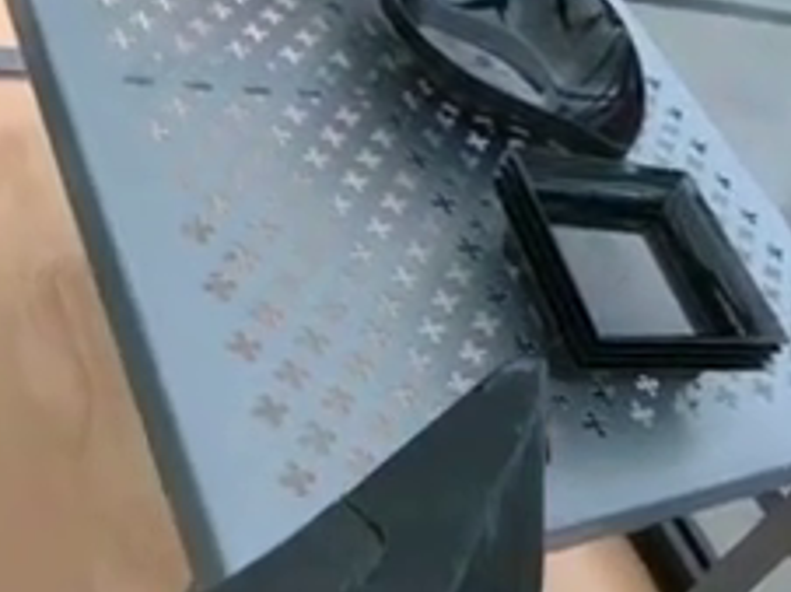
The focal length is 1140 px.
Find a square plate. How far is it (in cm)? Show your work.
Position in the image: (649, 299)
Opposite edges: (559, 154), (691, 369)
Apparent size = √((691 − 559)² + (369 − 154)²) = 252 px
Actual size ≈ 6.9 cm
Depth = focal length × actual size ÷ apparent size = 1140 × 6.9 ÷ 252 = 31.2 cm
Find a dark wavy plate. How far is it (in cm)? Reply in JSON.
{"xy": [516, 36], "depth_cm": 33.4}
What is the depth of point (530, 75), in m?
0.322
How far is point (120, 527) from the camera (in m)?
0.359
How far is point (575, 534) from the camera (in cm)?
25.3
